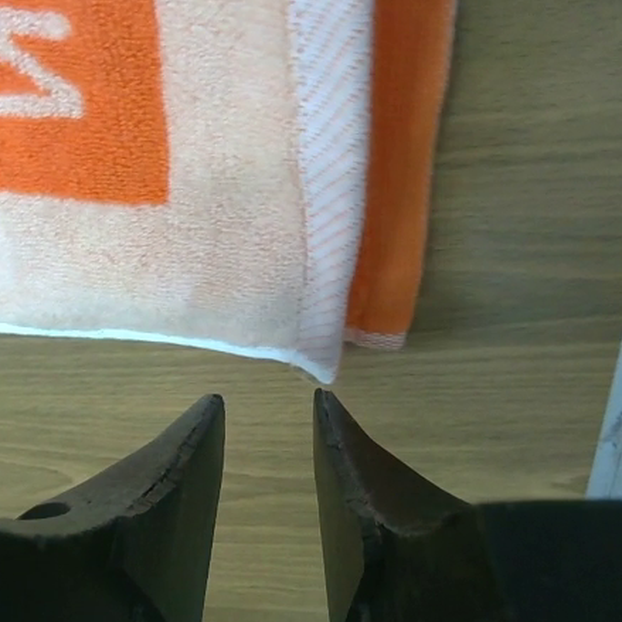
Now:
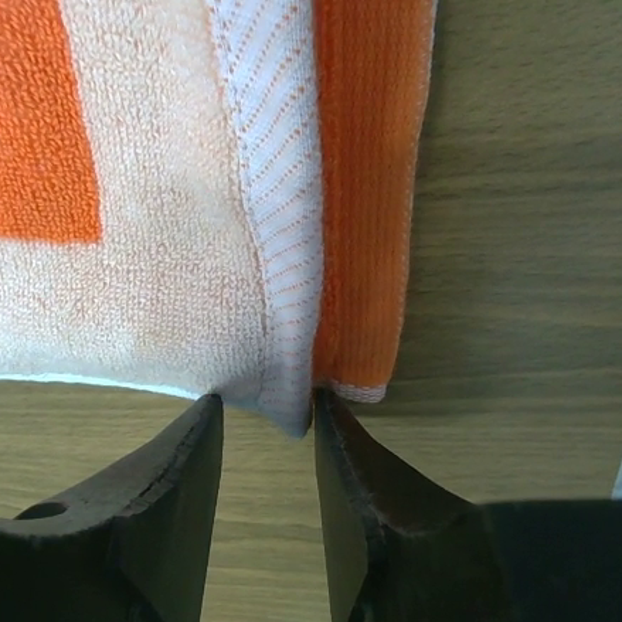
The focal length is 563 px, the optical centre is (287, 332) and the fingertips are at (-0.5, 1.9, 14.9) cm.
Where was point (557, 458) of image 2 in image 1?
[552, 403]
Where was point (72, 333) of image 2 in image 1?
[136, 285]
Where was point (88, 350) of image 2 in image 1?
[148, 301]
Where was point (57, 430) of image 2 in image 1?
[102, 389]
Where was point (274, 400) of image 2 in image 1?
[308, 349]
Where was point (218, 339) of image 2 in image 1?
[266, 287]
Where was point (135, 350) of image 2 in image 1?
[191, 300]
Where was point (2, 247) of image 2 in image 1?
[80, 208]
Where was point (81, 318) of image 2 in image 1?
[145, 271]
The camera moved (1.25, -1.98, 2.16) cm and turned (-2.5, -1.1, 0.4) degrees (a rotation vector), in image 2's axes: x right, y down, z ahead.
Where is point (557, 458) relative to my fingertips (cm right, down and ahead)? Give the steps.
Match in image 1: (552, 403)
Lens distortion: small
Without the rotation = (552, 403) rotated by (2.5, 1.1, -0.4) degrees = (565, 377)
Parallax in y = 377 - 458 = -81 px
Pixels from centre = 377 - 332 = 45 px
Depth = (focal length * move down - pixels from centre * move ahead) / parallax = (563 * (-1.98) - 45 * 2.16) / (-81) = (-1114.74 - 97.2) / (-81) = -1211.94 / (-81) = 15.0 cm
Right of the camera = (x - centre x) * depth / focal length = (557 - 287) * 15.0 / 563 = 7.2 cm
Down from the camera = (y - centre y) * depth / focal length = (458 - 332) * 15.0 / 563 = 3.4 cm
Offset = (right, down, depth) - fingertips = (7.2, 3.4, 15.0) - (-0.5, 1.9, 14.9) = (7.7, 1.5, 0.1) cm
Would the fingertips close on that exact spot? no
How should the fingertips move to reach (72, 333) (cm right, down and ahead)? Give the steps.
Match in image 1: (136, 285)
Lens distortion: small
Without the rotation = (136, 285) rotated by (2.5, 1.1, -0.4) degrees = (146, 261)
Parallax in x = 146 - 72 = 74 px
Pixels from centre = 146 - 287 = -141 px
Depth = (focal length * move right - pixels from centre * move ahead) / parallax = (563 * 1.25 - (-141) * 2.16) / 74 = (703.75 - (-304.56)) / 74 = 1008.31 / 74 = 13.6 cm
Right of the camera = (x - centre x) * depth / focal length = (72 - 287) * 13.6 / 563 = -5.2 cm
Down from the camera = (y - centre y) * depth / focal length = (333 - 332) * 13.6 / 563 = 0.0 cm
Offset = (right, down, depth) - fingertips = (-5.2, 0.0, 13.6) - (-0.5, 1.9, 14.9) = (-4.7, -1.9, -1.3) cm
Would the fingertips close on that exact spot? no
